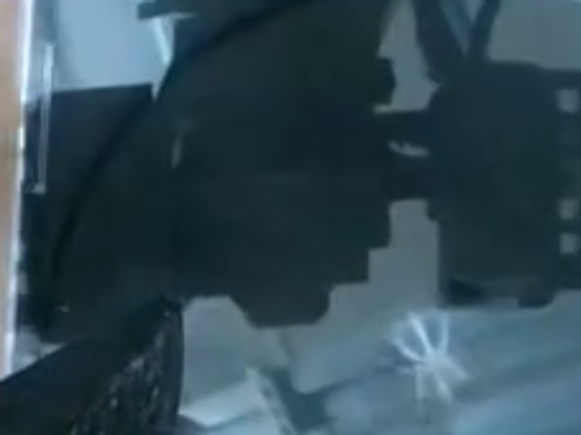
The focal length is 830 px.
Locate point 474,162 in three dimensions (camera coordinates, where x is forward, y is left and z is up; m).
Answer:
(0.124, -0.028, 0.008)

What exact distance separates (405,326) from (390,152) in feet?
0.091

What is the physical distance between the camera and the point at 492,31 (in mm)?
119

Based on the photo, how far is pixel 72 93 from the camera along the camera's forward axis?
120mm

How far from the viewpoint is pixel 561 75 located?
0.398ft

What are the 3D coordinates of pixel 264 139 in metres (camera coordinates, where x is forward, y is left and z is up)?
(0.122, 0.004, 0.012)

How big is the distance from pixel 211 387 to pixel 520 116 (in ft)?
0.204

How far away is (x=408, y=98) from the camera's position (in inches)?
4.77

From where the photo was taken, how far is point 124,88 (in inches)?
4.72

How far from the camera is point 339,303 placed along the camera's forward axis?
12.8 centimetres

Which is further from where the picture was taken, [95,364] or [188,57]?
[188,57]

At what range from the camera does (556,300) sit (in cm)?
13.0

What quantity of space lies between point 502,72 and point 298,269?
42mm

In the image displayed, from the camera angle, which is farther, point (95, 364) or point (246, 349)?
point (246, 349)

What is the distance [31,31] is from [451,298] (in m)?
0.075

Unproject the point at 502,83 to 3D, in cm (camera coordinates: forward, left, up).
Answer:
(12.1, -3.1, 2.0)

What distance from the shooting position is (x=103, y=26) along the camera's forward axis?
0.390 feet

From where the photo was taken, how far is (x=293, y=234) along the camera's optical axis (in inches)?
4.92

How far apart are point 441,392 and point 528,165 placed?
0.127 feet
